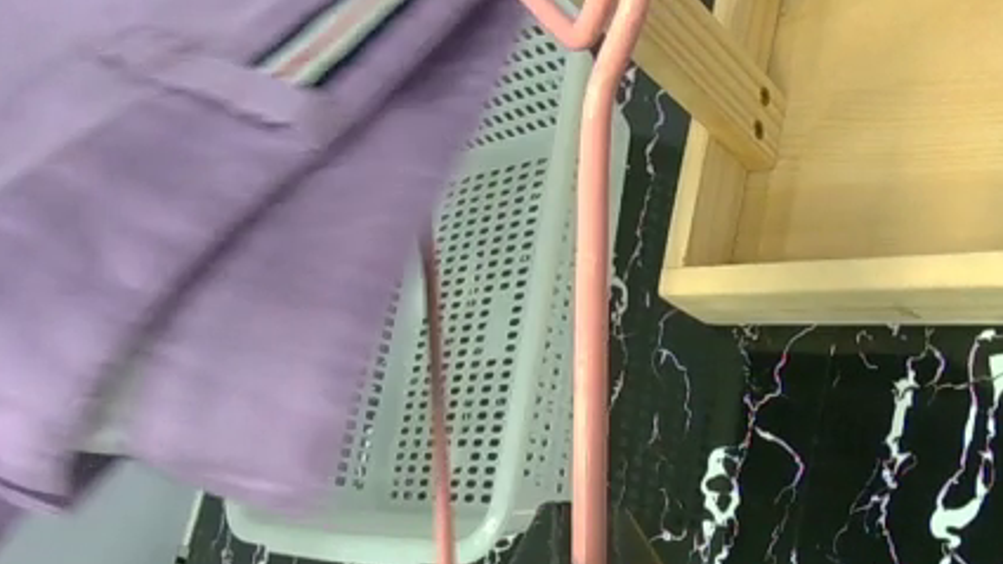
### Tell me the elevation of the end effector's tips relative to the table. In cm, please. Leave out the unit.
32.3

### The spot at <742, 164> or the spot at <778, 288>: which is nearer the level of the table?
spot at <742, 164>

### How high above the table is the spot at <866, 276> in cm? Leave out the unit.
5.2

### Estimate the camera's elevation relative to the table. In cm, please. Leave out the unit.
43.9

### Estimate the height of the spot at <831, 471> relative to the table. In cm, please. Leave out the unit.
0.0

